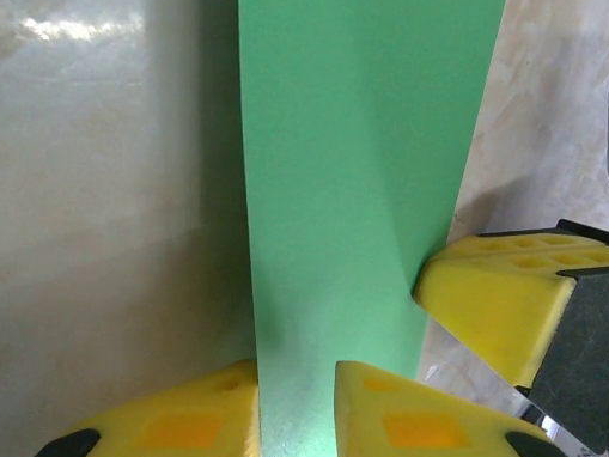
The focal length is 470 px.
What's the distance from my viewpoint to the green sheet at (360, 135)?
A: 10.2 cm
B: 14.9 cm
A
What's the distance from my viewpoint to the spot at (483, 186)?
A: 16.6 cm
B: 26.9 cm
A
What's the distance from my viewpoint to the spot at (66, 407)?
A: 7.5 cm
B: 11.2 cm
A
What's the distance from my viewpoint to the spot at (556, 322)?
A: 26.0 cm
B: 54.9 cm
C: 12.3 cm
C
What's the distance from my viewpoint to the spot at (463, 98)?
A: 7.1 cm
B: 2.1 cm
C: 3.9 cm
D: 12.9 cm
D
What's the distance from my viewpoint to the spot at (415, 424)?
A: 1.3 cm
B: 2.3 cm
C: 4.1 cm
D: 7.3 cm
D
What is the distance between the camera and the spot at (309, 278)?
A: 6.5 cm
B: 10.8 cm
B
